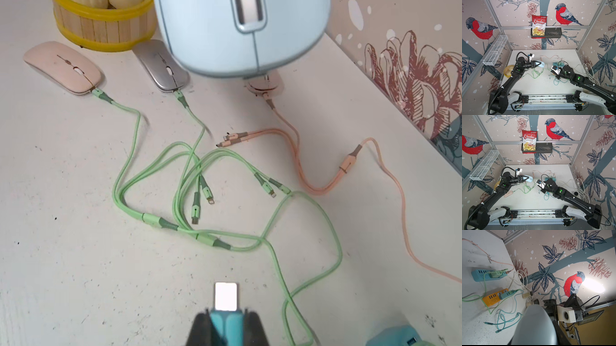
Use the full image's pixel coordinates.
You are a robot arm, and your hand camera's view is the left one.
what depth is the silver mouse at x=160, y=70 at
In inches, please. about 18.3 inches
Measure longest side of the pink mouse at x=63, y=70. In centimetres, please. about 11.2 centimetres
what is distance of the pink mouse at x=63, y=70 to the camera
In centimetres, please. about 43.1 centimetres
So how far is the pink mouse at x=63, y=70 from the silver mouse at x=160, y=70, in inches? about 5.3 inches
